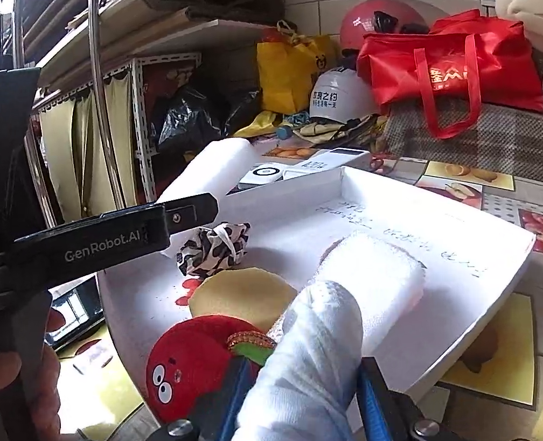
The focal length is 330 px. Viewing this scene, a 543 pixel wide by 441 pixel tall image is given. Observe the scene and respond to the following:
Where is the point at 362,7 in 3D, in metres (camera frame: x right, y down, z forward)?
(0.217, -0.575, 0.724)

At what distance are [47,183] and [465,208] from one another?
91.2 cm

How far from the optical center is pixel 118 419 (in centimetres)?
15.3

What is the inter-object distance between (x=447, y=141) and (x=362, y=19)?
0.39 meters

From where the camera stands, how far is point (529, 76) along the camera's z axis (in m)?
0.48

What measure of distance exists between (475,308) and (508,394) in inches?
3.04

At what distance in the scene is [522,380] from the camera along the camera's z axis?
0.14 meters

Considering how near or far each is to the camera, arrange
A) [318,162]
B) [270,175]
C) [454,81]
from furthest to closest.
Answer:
1. [454,81]
2. [270,175]
3. [318,162]

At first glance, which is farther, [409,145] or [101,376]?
[409,145]

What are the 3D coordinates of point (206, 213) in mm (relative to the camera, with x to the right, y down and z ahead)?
(-38, -5, 191)

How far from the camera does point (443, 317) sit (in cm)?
19.6

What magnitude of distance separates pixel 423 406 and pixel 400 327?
60 mm

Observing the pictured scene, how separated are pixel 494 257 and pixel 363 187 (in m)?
0.17

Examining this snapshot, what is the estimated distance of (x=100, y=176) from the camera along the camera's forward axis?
47.88 inches

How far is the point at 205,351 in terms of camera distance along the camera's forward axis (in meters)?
0.12

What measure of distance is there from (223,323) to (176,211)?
0.226 feet

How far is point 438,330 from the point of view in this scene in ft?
0.61

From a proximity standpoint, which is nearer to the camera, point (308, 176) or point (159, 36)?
point (308, 176)

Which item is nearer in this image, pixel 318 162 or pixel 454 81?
pixel 318 162

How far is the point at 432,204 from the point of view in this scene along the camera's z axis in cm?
29.3

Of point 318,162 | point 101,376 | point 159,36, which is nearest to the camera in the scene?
point 101,376

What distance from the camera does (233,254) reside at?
0.843ft

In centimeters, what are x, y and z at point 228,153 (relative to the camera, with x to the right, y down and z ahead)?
(-2.8, -4.4, 21.3)
